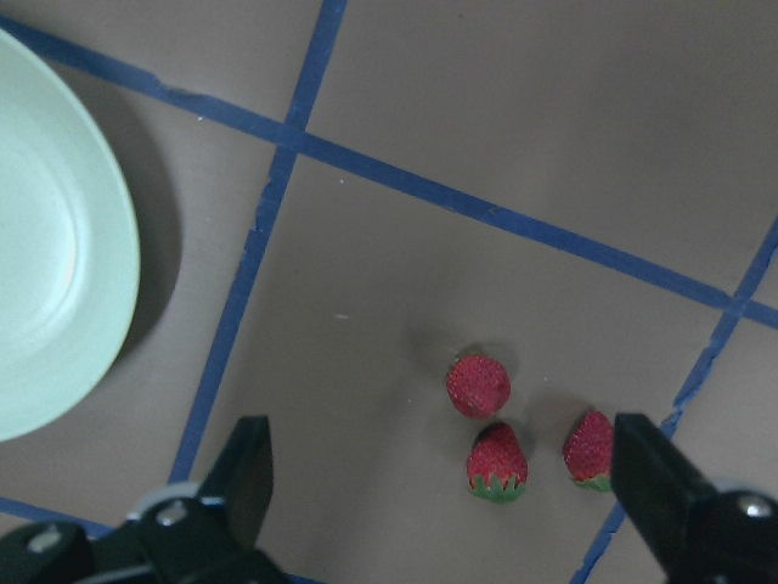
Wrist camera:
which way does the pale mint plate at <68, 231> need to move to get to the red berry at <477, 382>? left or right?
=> right
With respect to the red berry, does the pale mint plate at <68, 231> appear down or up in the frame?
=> up
